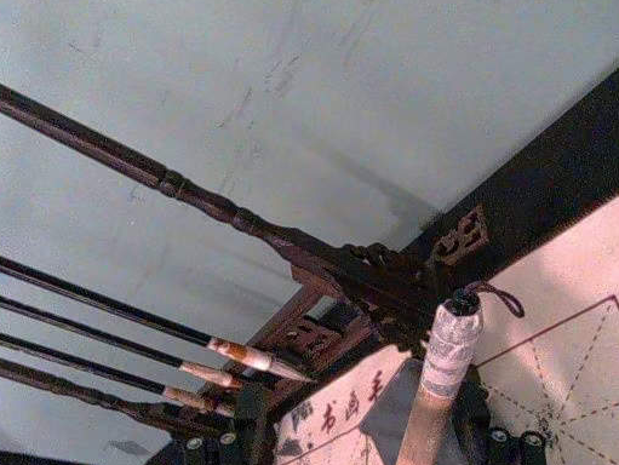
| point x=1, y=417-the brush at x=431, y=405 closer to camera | The brush at x=431, y=405. |
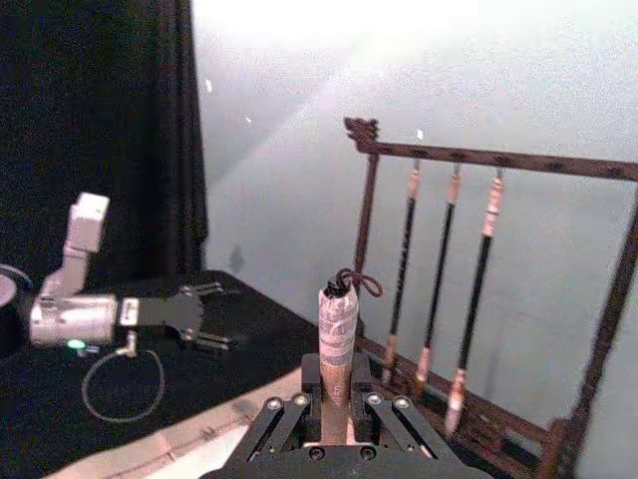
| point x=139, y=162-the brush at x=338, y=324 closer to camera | The brush at x=338, y=324. |
